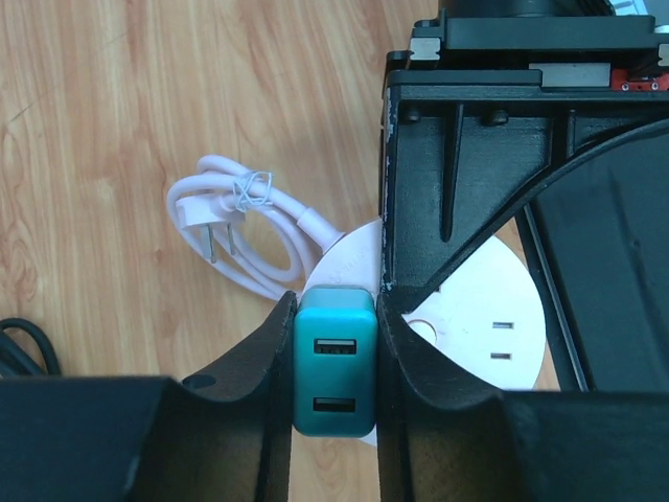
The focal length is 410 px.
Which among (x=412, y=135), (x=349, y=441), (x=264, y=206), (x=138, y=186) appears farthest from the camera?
(x=138, y=186)

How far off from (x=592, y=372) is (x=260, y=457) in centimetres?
28.9

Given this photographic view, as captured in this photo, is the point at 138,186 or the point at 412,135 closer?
the point at 412,135

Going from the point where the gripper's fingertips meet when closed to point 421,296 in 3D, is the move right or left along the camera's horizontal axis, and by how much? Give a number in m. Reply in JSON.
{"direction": "right", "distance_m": 0.031}

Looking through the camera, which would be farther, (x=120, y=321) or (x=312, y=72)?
(x=312, y=72)

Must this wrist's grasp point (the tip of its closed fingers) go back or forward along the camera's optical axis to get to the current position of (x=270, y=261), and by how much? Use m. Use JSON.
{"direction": "forward", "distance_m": 0.146}

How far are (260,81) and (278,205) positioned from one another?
18.1cm

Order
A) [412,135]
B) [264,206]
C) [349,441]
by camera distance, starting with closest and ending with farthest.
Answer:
[412,135] < [264,206] < [349,441]

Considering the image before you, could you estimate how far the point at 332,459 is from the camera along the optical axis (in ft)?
0.91

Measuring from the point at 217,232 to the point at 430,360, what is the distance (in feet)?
0.55

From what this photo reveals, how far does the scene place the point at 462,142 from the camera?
0.14m

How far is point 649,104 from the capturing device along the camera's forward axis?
0.13 metres

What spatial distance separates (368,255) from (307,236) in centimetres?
3.7

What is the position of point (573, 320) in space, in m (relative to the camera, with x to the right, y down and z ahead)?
(0.165, 0.047, 0.288)

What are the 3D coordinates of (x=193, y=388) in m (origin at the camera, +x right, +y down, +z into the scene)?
(-0.025, 0.023, 0.070)

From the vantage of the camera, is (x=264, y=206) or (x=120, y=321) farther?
(x=120, y=321)

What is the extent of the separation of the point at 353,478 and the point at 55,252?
267 mm

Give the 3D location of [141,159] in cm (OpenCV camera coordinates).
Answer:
(-15.1, -7.1, 30.5)

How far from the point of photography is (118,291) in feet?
0.96

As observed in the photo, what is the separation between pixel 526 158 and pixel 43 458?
0.15m

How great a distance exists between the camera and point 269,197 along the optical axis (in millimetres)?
174

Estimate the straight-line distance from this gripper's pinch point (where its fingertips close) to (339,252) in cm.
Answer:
2.3

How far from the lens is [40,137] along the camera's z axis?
0.31 metres

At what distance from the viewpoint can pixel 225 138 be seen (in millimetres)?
307

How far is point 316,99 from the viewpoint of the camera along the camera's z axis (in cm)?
31.1

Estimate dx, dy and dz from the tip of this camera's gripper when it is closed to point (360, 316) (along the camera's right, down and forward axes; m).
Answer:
(0.006, -0.003, -0.033)

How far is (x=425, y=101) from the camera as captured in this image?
13.3 cm
